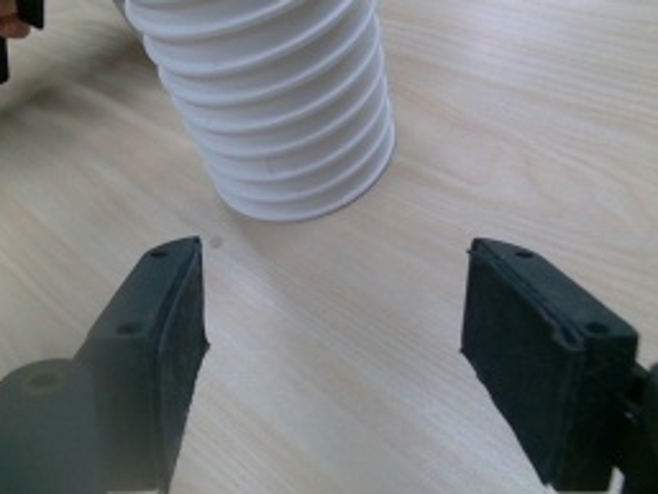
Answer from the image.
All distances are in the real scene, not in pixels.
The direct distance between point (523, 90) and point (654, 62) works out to 0.054 meters.
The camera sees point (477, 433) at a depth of 0.169 meters.
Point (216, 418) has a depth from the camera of 0.188 meters.
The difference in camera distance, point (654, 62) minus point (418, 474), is 0.083 meters.
